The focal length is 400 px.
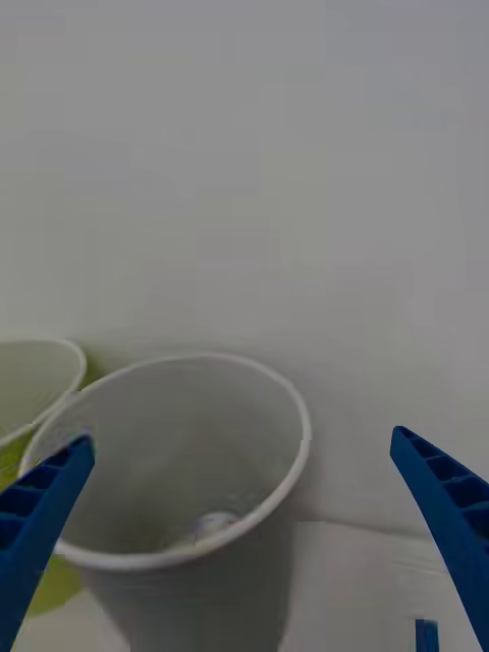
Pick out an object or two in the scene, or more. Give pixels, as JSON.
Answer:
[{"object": "can", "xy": [213, 527]}]

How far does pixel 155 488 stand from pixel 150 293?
0.19 metres

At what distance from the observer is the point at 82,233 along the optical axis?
373 mm

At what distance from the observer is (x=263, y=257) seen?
0.33 metres

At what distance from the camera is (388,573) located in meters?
0.40

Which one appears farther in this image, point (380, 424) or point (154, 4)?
point (380, 424)

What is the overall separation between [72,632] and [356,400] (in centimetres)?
35.1

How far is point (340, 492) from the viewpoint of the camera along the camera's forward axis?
439mm

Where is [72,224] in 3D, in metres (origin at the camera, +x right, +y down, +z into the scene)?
(-0.157, -0.098, 0.374)

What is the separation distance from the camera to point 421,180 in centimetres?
27.6

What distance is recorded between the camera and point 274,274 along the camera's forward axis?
0.33 meters

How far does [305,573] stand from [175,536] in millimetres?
139

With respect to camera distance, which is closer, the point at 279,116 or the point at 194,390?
the point at 279,116

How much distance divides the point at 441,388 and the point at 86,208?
0.35 meters

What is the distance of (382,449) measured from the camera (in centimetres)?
38.9

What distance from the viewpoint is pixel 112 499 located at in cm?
34.9

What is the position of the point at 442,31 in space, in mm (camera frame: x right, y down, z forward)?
(122, -180, 239)

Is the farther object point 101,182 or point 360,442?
point 360,442
